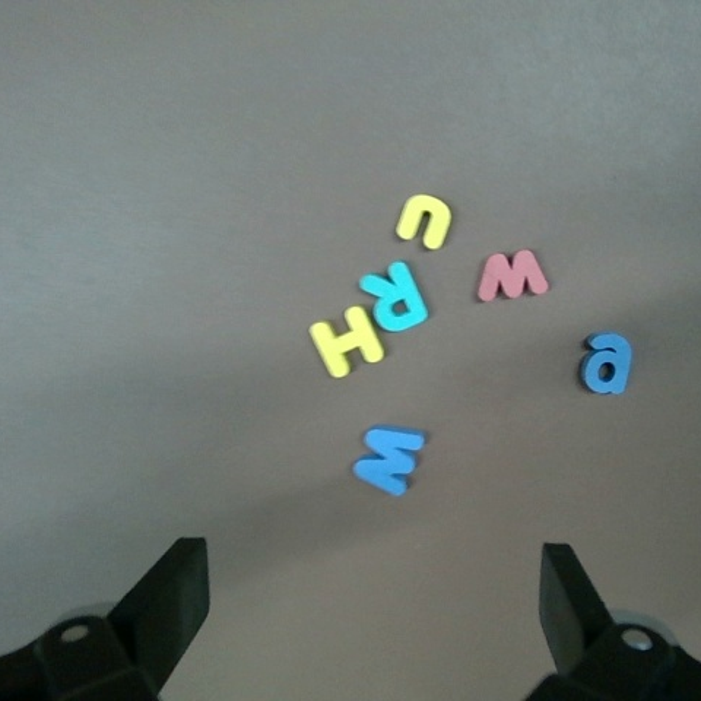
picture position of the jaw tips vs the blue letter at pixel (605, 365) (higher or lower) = lower
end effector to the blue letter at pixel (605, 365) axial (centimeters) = 15
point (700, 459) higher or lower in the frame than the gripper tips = higher
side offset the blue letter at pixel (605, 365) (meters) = right by 0.12
